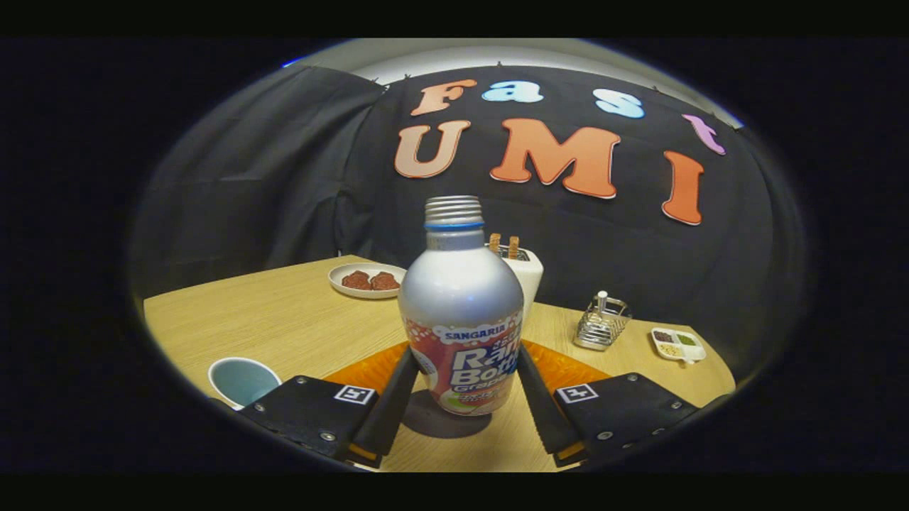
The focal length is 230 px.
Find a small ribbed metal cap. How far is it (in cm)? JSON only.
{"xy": [452, 210], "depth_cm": 9.7}
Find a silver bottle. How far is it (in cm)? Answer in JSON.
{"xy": [459, 297], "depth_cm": 9.3}
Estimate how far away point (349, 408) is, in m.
0.061
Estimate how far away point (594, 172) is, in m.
0.550
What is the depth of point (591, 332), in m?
0.383
